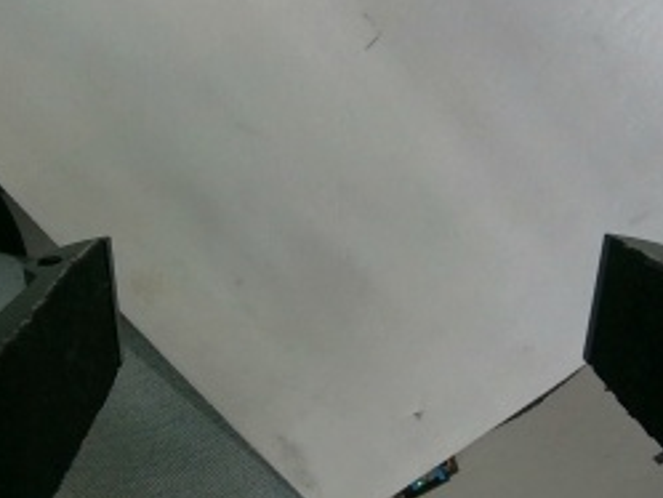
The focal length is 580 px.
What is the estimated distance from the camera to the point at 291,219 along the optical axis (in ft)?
0.517

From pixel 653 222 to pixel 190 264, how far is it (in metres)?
0.126

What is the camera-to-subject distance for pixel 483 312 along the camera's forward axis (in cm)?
16.5

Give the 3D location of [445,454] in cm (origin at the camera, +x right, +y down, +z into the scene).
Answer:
(3.4, 6.1, 17.5)

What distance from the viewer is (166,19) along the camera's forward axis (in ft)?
0.477

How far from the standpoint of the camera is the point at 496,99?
0.152m

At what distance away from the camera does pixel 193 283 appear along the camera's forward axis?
16.1 cm

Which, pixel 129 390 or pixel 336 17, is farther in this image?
pixel 129 390

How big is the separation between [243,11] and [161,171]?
0.154 feet

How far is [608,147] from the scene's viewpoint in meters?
0.156

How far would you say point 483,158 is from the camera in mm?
155

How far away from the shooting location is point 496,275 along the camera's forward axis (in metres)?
0.163

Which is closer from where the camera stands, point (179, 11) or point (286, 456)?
point (179, 11)

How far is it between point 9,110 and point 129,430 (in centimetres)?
9.7

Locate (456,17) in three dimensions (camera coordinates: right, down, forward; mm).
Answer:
(31, -58, 147)

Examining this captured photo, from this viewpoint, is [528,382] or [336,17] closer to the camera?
[336,17]

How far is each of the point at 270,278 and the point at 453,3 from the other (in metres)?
0.086

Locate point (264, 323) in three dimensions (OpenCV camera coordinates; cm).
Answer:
(-1.9, 2.1, 16.5)

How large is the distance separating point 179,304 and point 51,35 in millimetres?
79

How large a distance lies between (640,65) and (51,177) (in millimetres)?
157

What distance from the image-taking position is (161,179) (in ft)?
0.507
